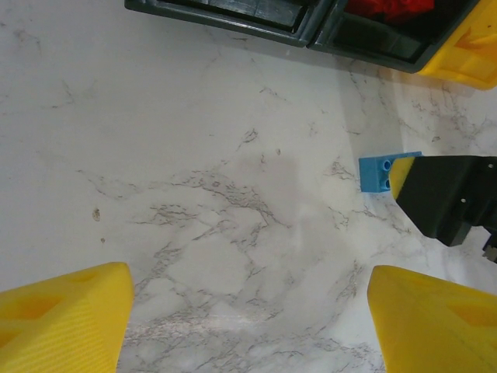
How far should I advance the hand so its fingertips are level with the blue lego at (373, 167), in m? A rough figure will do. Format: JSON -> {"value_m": 0.17}
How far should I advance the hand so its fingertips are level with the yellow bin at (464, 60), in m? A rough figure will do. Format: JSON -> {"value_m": 0.22}
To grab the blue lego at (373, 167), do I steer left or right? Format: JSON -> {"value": "right"}
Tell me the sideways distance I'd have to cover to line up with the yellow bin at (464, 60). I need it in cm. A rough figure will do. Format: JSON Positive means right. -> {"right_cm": 19}
